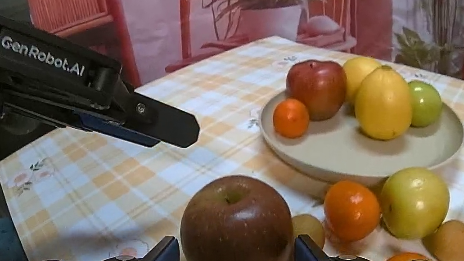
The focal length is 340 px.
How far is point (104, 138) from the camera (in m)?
0.38
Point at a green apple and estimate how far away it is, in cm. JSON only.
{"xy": [425, 97], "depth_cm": 28.3}
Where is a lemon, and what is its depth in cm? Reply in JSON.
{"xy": [383, 101], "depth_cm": 26.3}
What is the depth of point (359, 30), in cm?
75.7
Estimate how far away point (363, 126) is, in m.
0.29
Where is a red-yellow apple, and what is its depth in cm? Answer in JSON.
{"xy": [318, 83], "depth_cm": 30.0}
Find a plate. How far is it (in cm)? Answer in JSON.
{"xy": [333, 152], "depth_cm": 28.8}
